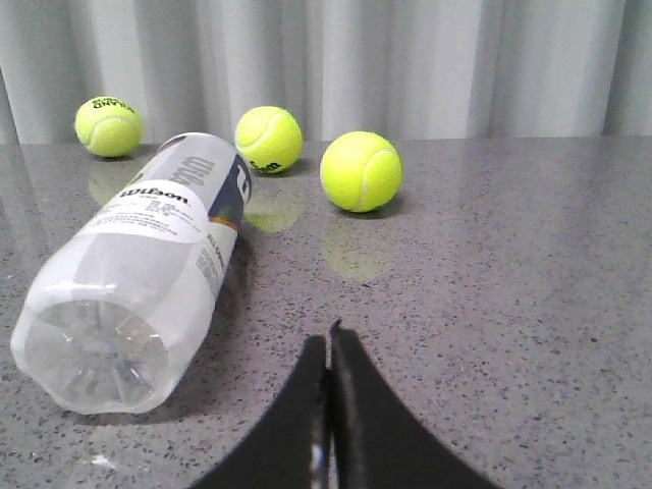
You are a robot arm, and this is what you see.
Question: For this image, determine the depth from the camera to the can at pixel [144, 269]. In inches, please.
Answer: Around 8.2 inches.

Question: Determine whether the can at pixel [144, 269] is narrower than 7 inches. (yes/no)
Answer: Yes.

